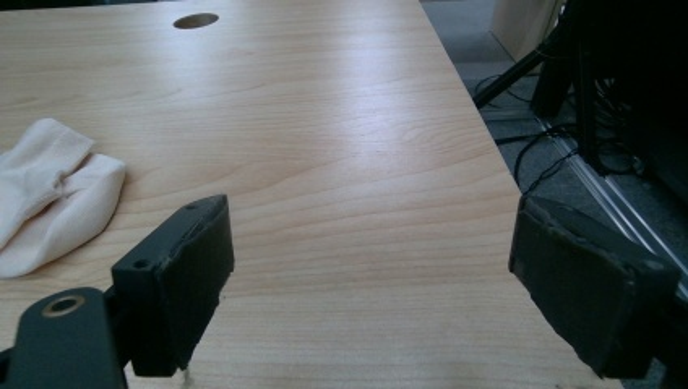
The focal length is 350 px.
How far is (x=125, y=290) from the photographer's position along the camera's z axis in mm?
63

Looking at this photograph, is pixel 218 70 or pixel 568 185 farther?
pixel 568 185

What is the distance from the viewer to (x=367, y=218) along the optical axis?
0.170 metres

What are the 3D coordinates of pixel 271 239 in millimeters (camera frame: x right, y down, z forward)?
(-33, 21, 164)

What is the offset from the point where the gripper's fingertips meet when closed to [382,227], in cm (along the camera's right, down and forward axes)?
(0.9, 0.9, 5.3)

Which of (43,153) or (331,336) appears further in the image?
(43,153)

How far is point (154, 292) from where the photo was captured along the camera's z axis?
0.206ft

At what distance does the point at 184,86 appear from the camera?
10.98 inches

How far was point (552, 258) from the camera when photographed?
76 mm

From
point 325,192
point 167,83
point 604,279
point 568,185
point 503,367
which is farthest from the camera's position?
point 568,185

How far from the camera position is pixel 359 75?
0.906ft

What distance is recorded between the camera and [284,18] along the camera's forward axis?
0.381m

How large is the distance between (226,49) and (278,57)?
57 mm

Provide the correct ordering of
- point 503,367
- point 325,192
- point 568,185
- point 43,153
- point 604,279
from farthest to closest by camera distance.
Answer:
point 568,185
point 43,153
point 325,192
point 503,367
point 604,279

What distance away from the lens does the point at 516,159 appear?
51.75 inches

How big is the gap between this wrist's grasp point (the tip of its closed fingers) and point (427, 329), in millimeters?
52

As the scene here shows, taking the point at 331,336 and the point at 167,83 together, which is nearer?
the point at 331,336

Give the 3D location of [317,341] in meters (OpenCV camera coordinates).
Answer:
(-0.010, 0.054, 0.129)

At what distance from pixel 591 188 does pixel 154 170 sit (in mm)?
1360

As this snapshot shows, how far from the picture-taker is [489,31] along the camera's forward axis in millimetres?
2059

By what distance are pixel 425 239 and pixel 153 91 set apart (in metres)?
0.242

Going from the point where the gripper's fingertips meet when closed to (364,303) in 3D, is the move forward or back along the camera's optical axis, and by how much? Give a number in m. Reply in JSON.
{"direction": "forward", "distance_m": 0.026}

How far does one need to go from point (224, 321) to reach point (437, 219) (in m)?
0.103

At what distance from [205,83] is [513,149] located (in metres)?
1.317

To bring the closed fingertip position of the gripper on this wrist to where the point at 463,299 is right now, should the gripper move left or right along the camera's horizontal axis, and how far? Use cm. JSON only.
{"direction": "right", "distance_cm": 3.8}

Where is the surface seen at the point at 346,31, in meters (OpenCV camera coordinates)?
(0.003, -0.160, 0.346)

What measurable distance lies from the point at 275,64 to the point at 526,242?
0.876 ft
